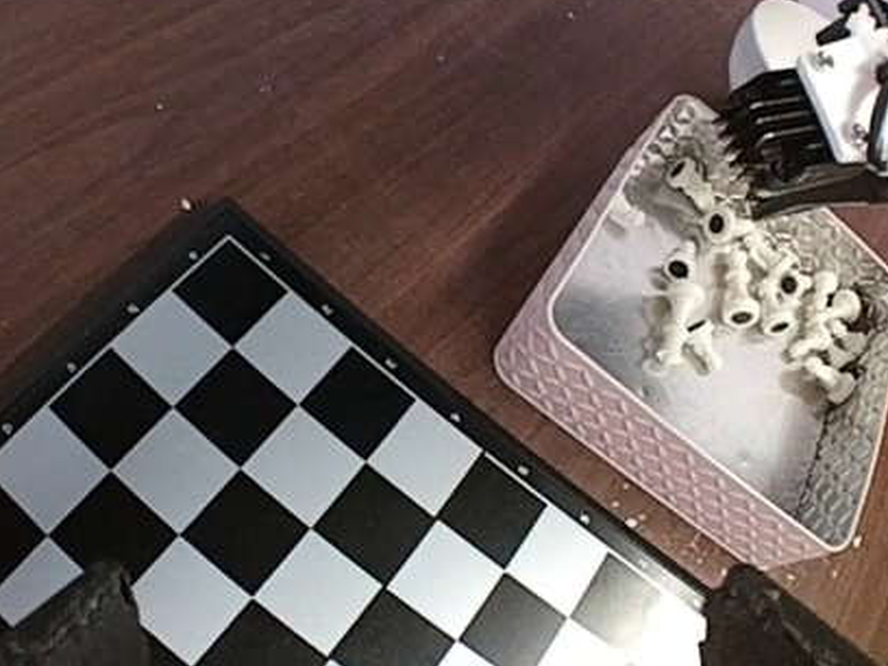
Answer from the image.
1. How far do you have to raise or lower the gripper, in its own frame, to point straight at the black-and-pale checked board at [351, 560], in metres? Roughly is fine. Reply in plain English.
For the arm to point straight at the black-and-pale checked board at [351, 560], its up/down shift in the gripper frame is 0.11 m down.
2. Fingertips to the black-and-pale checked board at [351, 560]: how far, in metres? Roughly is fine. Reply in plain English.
The black-and-pale checked board at [351, 560] is located 0.15 m from the end effector's fingertips.
